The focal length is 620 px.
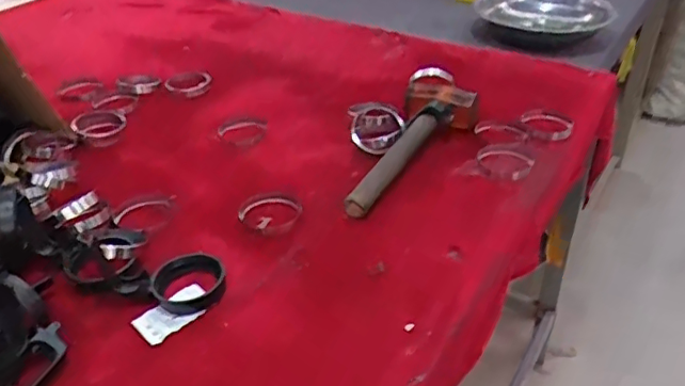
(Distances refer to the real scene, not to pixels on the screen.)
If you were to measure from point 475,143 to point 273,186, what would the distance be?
25.7 cm

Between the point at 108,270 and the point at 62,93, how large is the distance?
46.2 centimetres

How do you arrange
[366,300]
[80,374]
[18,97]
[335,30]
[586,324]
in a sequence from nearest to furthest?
[80,374]
[366,300]
[18,97]
[335,30]
[586,324]

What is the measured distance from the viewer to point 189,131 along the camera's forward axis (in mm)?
842

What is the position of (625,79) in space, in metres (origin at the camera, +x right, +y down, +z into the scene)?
(0.520, -0.208, 1.129)

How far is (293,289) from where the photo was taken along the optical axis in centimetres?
59.7

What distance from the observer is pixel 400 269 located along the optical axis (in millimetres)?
588

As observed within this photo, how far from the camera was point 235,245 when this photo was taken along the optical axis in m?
0.65

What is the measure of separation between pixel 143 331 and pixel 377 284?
219mm

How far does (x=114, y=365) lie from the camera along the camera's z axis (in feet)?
1.69

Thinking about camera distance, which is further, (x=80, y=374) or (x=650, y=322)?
(x=650, y=322)

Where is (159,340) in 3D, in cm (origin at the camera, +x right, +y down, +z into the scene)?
(-16.4, 13.2, 55.1)

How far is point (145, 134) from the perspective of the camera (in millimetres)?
856

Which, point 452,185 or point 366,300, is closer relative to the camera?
point 366,300

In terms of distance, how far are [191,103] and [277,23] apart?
0.28m

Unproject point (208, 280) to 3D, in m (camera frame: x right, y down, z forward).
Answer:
(-0.132, 0.087, 0.605)

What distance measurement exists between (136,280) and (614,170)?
125.3 centimetres

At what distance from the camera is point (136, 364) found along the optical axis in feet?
1.69

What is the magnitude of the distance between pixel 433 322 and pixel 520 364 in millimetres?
763

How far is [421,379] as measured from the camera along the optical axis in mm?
517

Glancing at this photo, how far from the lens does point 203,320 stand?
569 millimetres

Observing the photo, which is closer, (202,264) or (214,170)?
(202,264)

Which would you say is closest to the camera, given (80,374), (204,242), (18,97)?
(80,374)
